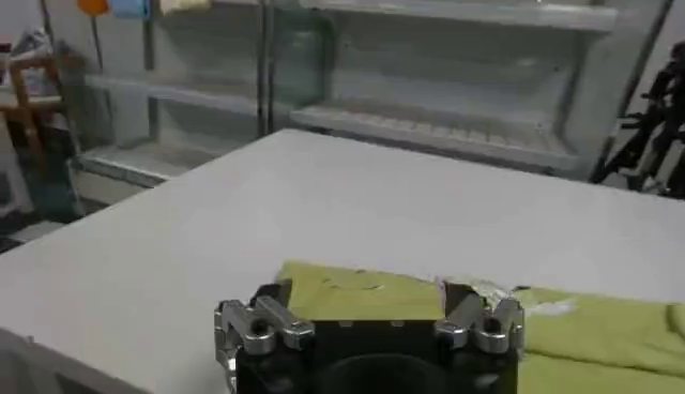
Input: Please report the distance between the lens and pixel <275, 108>. Give it in millimetres. Digits only.
Output: 1133
Input: how far apart pixel <368, 292> and pixel <225, 63>
Give it in millimetres. Digits only.
Output: 1581
Input: From where this photo was taken, how far away is pixel <368, 292> (millimetres)? Digits only.
Output: 297
Input: What distance separates pixel <174, 30> from the camera (millimetres)? Digits only.
Output: 1607
Input: Tell me how far into the scene pixel <111, 227> sits, measured from the camera. Give it in millimetres. Digits only.
Output: 361
Input: Quick one: pixel <225, 63> or pixel <20, 131>, which is farther out from the camera?
Output: pixel <20, 131>
Input: depth of pixel <101, 312>
Give it in millimetres. Digits only.
Output: 260
Input: Q: distance between pixel <174, 30> and pixel <20, 131> (millimetres)? Digits only.
Output: 1580
